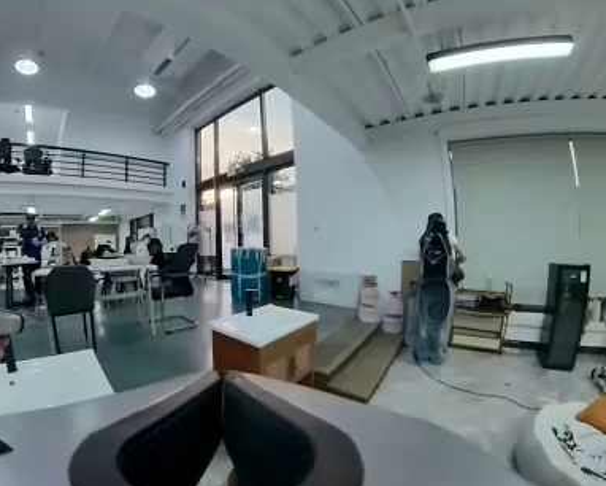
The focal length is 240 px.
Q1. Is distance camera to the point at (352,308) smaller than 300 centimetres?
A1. no

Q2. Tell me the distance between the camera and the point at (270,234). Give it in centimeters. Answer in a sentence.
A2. The scene depth at the point at (270,234) is 496 centimetres.

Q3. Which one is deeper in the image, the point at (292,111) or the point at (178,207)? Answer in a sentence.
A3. Between the point at (178,207) and the point at (292,111), the greater distance from the camera belongs to the point at (178,207).

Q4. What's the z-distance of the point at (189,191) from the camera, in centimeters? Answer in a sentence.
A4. The point at (189,191) appears at a camera distance of 613 centimetres.

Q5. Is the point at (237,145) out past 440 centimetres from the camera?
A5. yes

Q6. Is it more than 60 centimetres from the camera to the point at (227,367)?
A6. yes

